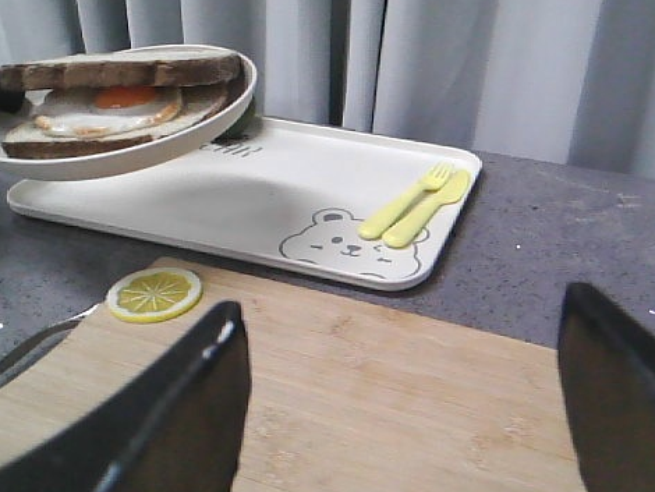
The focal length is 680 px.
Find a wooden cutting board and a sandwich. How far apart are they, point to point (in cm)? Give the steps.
Wooden cutting board: pixel (382, 407), depth ≈ 37.7 cm
Sandwich: pixel (108, 102), depth ≈ 45.7 cm
Offset in the image plane ≈ 25.2 cm
Depth offset = 45.7 - 37.7 = 8.0 cm
Total distance = √(offset in the image plane² + depth offset²) = √(25.2² + 8.0²) = 26.4 cm
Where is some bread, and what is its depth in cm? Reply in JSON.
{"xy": [151, 66], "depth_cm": 44.3}
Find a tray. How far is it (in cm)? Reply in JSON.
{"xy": [278, 198], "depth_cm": 62.3}
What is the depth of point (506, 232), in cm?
59.7
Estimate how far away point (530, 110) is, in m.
0.768
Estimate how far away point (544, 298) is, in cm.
50.9
